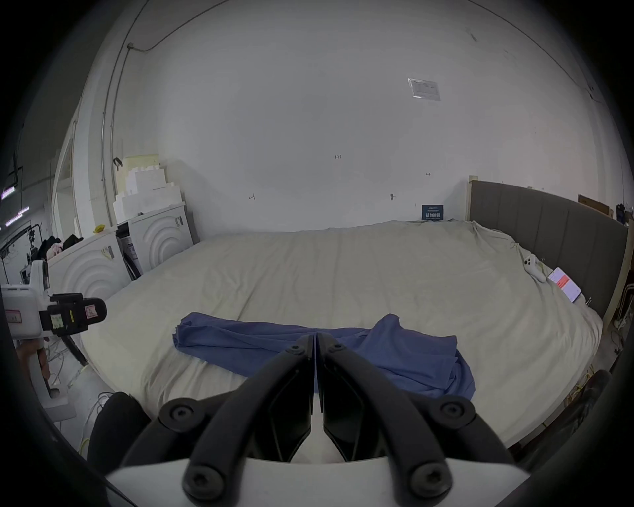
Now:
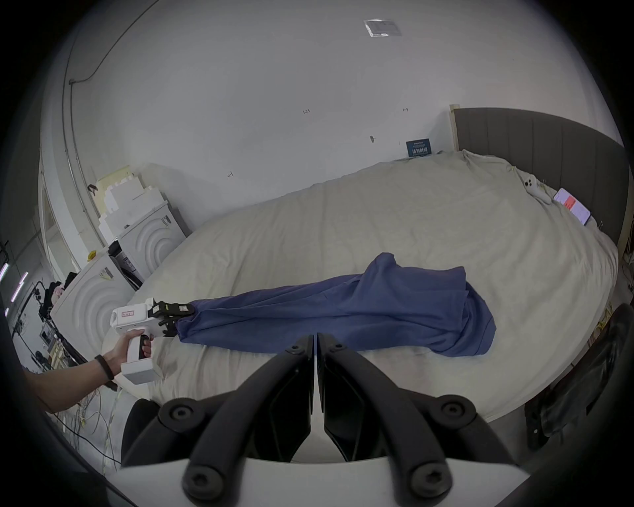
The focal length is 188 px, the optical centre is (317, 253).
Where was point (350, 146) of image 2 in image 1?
[370, 200]
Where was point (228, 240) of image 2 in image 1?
[238, 262]
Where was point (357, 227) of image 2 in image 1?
[367, 283]
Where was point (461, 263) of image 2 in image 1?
[454, 332]
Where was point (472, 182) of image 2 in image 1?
[476, 256]
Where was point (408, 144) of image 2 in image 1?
[424, 207]
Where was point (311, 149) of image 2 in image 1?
[333, 194]
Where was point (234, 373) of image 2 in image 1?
hidden
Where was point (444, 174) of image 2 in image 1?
[452, 244]
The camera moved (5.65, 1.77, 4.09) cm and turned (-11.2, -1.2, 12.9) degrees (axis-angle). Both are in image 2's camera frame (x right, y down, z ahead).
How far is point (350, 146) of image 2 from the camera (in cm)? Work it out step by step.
Match in image 1: (370, 200)
Lens distortion: too large to triangulate
Depth ≈ 104.5 cm
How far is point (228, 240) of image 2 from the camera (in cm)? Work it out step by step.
Match in image 1: (238, 262)
Lens distortion: too large to triangulate
Depth ≈ 77.2 cm
